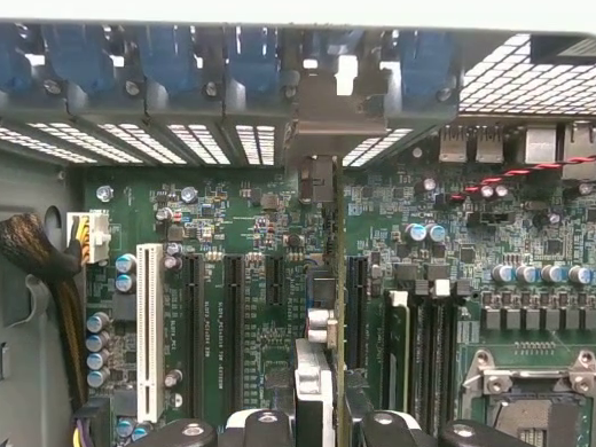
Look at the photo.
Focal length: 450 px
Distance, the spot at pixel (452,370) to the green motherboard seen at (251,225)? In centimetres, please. Around 12.6 centimetres.
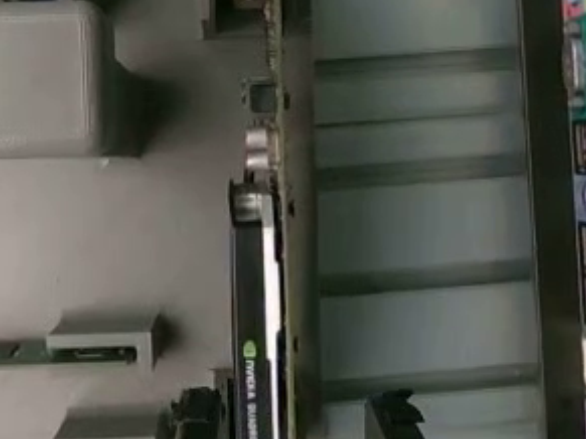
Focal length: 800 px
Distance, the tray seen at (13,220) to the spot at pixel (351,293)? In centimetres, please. Around 12.7 centimetres.
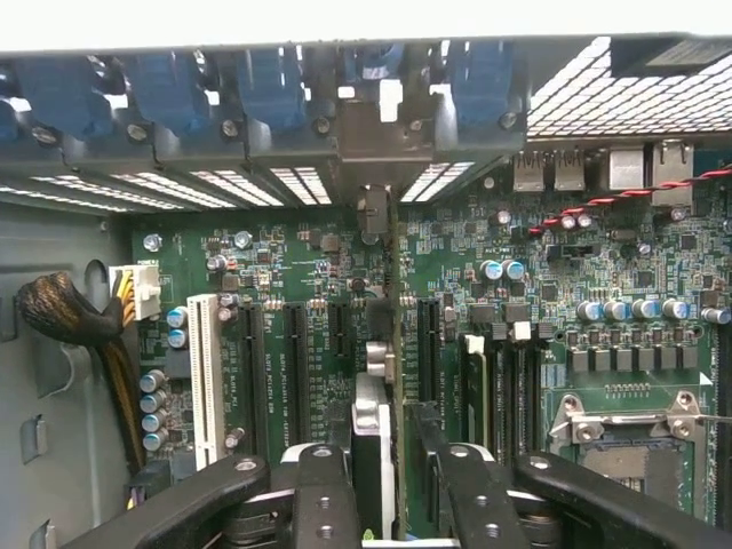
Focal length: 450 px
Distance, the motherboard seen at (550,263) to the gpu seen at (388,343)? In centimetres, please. Around 10.0 centimetres.
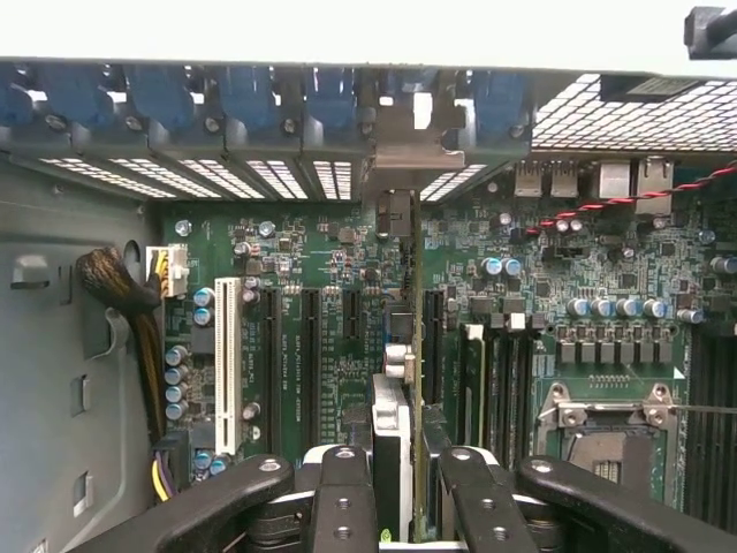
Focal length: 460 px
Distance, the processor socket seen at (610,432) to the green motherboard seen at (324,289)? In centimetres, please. Around 16.8 centimetres.
